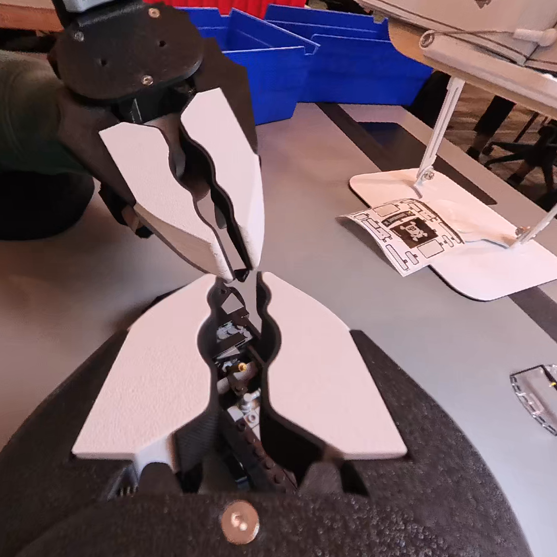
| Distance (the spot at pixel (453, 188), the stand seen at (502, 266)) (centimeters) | 15.2 |
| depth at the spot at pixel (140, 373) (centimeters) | 7.5 |
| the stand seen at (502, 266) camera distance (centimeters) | 38.2 |
